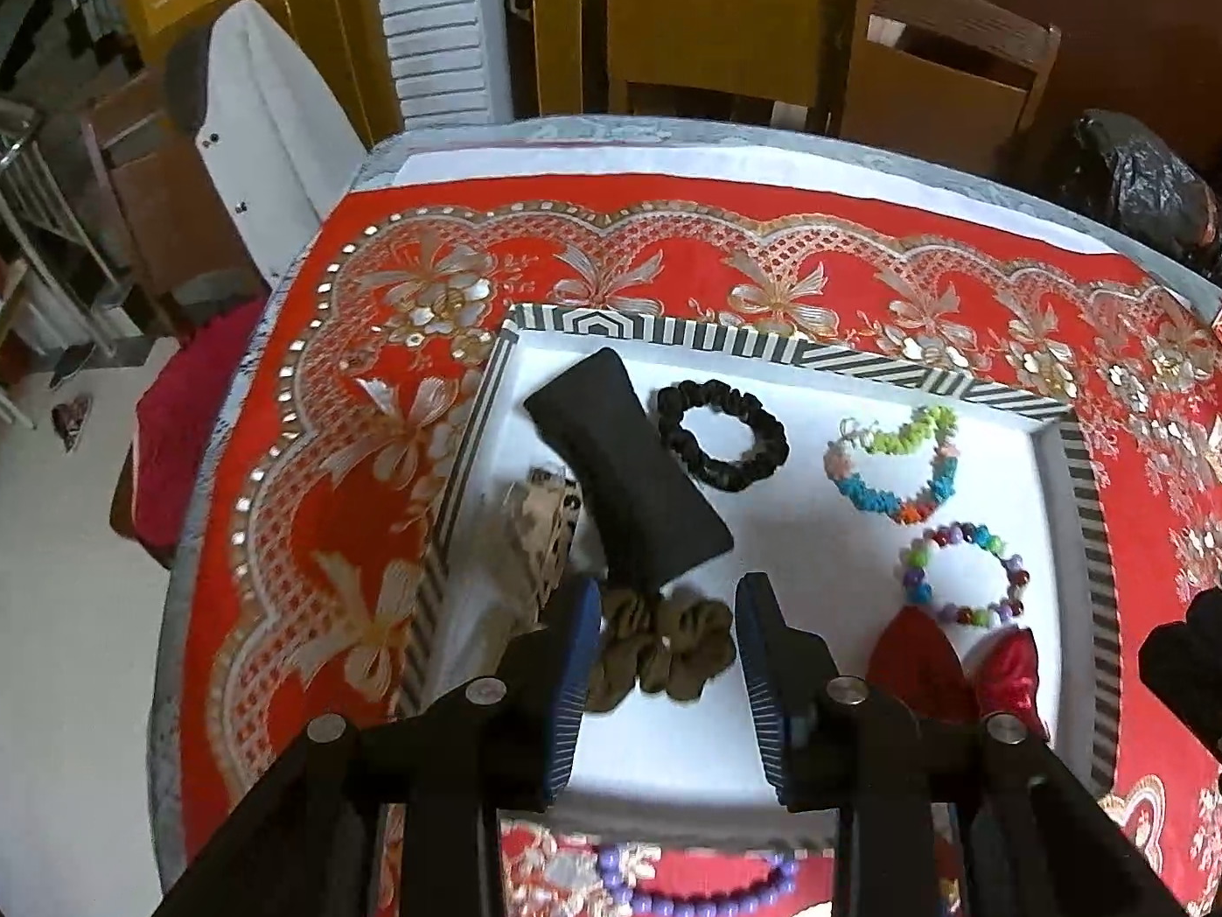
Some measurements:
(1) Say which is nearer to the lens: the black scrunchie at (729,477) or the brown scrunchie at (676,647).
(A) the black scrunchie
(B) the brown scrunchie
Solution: (B)
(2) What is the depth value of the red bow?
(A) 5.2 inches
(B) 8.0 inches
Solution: (B)
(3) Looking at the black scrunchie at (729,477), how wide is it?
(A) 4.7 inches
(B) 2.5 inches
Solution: (B)
